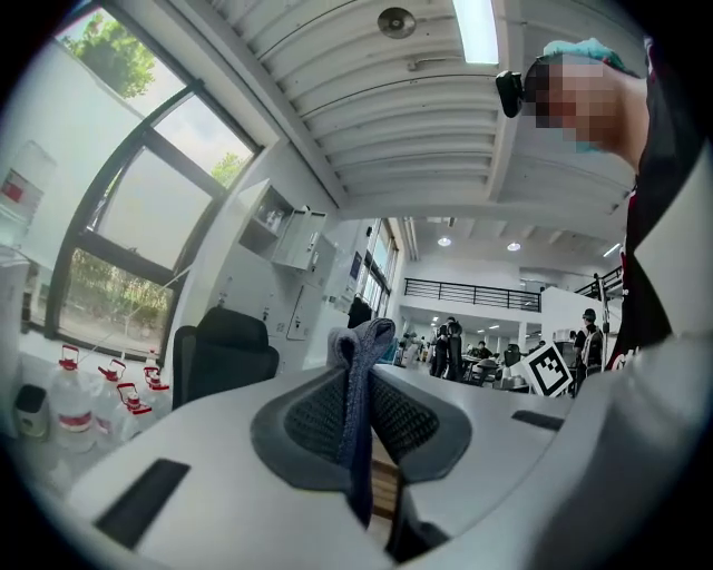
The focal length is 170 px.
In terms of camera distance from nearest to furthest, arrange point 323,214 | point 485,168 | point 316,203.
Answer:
point 323,214 < point 485,168 < point 316,203

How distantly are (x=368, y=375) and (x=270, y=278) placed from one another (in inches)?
43.06

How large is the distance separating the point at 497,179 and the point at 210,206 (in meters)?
2.74

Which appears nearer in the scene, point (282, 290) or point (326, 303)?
point (282, 290)

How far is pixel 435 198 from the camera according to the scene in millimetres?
1799

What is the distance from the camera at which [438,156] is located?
144.1 cm

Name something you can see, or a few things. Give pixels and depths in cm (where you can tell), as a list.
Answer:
- chair (223, 352): 68.2 cm
- cloth (359, 401)

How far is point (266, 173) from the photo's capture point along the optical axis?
1302mm

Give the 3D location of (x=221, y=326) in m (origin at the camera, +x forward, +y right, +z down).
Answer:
(0.678, -0.651, 0.210)

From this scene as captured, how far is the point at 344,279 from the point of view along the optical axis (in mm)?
2855

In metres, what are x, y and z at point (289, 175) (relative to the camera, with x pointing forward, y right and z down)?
(1.542, -0.706, -1.144)

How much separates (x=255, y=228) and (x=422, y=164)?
5.971ft

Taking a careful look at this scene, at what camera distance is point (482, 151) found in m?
1.20

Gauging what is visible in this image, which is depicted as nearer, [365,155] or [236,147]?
[236,147]

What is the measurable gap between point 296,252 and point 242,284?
38.3cm

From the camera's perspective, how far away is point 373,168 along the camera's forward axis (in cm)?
185.4

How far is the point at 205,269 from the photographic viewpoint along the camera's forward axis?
83.8cm

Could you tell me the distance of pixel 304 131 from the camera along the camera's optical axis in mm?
1418
